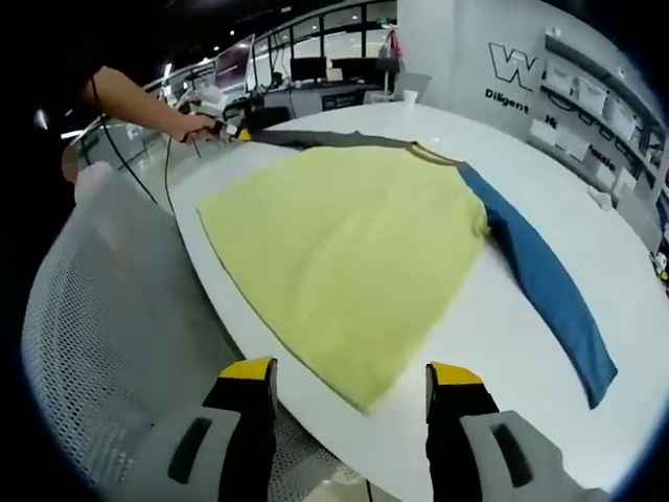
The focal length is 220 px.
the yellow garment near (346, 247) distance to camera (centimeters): 22.9
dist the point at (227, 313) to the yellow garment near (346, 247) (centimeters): 13.6
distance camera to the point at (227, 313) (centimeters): 18.1
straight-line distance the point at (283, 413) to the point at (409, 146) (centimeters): 49.0
